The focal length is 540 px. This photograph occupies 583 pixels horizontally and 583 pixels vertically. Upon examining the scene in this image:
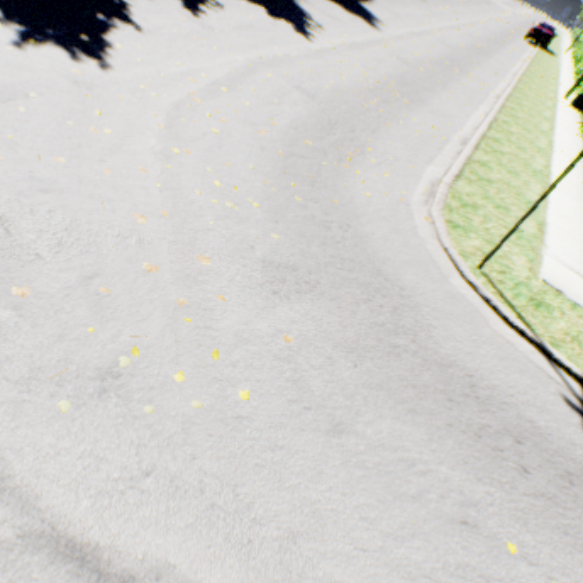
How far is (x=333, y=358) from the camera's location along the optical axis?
5203 millimetres

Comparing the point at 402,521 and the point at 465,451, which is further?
the point at 465,451

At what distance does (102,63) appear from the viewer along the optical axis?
24.6 ft

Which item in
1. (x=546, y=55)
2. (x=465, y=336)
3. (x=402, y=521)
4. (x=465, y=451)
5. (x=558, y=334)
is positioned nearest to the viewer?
(x=402, y=521)

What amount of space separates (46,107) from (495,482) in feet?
20.0

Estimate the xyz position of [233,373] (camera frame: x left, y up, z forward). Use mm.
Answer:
(500, -674, 4457)

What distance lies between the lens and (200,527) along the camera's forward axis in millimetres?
3402

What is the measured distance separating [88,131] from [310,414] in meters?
4.11

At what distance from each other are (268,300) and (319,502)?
2048mm

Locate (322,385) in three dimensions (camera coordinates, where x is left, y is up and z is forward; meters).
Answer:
(-0.26, -0.83, 4.87)

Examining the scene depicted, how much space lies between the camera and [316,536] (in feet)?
12.3

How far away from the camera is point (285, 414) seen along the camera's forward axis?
4420 millimetres

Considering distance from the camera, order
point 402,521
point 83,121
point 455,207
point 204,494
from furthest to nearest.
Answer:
point 455,207 → point 83,121 → point 402,521 → point 204,494

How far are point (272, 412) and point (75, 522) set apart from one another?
5.71ft

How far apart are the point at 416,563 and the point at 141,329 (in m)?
2.68

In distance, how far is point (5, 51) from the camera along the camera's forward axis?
6503 mm

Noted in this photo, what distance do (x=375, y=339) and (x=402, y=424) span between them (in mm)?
1024

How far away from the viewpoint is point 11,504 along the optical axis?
2950mm

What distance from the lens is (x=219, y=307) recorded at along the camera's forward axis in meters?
4.96

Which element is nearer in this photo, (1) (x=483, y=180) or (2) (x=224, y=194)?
(2) (x=224, y=194)

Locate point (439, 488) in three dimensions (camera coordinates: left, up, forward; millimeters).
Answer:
(-1202, -1629, 4645)

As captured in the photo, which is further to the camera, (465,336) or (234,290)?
(465,336)

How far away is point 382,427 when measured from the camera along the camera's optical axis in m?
4.84
